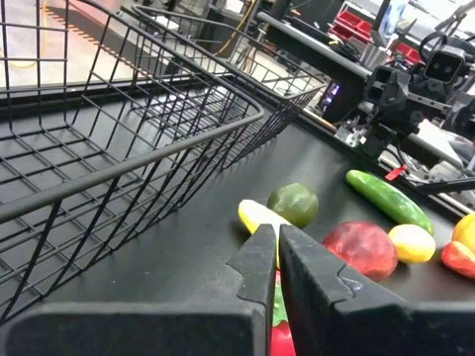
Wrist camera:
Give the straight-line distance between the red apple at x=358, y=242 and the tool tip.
roughly 22.7 cm
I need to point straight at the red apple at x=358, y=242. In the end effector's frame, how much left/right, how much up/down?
9.6 cm right, 10.7 cm down
